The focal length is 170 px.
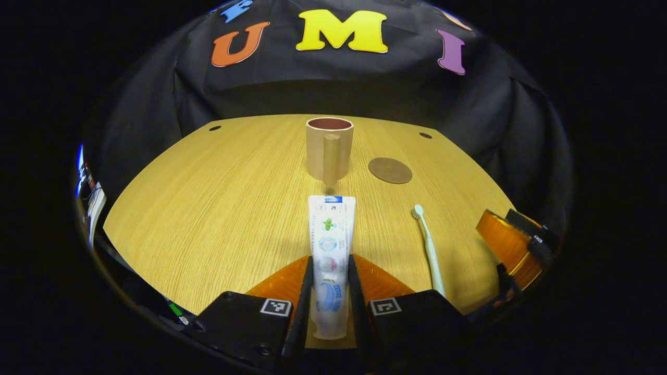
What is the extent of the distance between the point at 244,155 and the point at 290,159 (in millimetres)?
117

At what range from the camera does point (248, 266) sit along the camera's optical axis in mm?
156

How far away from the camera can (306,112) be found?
597 millimetres

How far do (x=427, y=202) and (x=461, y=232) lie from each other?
0.087 m

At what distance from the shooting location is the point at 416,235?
20.3 cm

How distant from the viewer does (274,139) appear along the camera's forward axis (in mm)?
410

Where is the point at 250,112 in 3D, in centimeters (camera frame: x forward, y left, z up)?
(57.9, 34.8, 38.9)

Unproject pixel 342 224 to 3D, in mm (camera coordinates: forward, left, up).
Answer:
(137, -9, -31)

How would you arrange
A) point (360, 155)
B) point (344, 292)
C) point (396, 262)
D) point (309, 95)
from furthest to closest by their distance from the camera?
point (309, 95), point (360, 155), point (396, 262), point (344, 292)

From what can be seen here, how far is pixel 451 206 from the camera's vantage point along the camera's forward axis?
9.73 inches

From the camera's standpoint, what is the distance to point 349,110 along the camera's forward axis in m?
0.588

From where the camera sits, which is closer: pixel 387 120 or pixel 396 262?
pixel 396 262

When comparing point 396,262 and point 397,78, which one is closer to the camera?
point 396,262

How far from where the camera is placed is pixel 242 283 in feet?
0.455

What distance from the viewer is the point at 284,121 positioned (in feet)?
1.736

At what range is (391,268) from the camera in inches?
6.56

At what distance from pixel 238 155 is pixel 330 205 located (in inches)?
12.42

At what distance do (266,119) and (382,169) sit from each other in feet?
1.653

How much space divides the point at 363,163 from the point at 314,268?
10.14 inches

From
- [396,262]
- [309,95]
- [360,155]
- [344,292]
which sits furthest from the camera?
[309,95]

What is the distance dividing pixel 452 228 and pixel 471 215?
76 mm

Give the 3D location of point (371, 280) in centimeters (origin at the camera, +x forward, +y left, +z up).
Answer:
(9.9, -2.8, -7.0)
